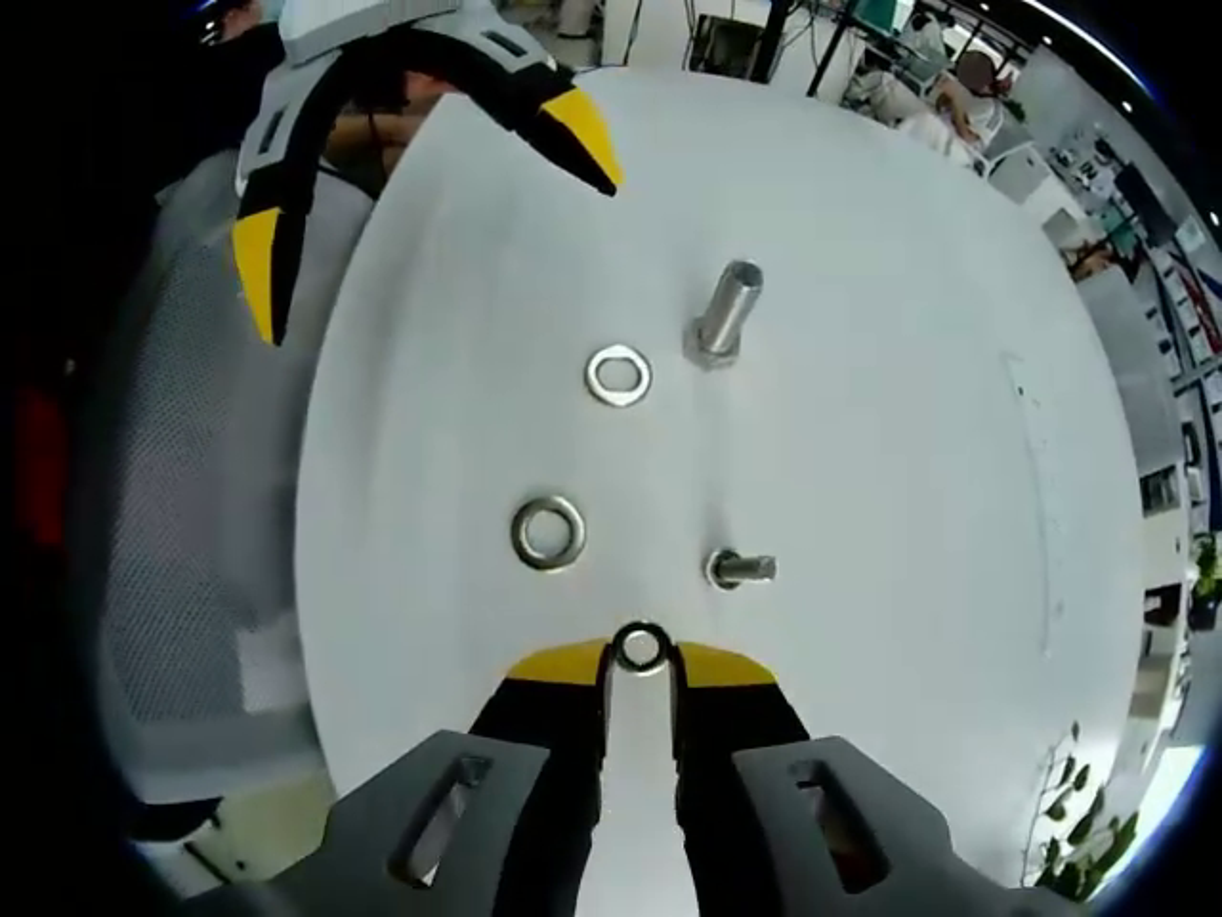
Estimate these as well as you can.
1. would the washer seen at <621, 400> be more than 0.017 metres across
Yes
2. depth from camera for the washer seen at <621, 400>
Approximately 20.6 centimetres
